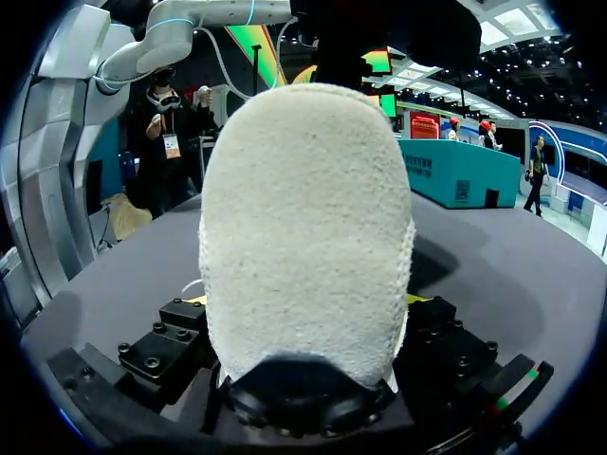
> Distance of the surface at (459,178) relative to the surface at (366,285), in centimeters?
40.5 cm
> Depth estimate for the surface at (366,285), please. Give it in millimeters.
49 mm
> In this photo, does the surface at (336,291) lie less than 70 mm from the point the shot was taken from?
Yes
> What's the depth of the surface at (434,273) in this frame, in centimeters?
16.4 cm
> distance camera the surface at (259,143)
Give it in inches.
2.0 in
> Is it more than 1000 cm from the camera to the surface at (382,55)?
No
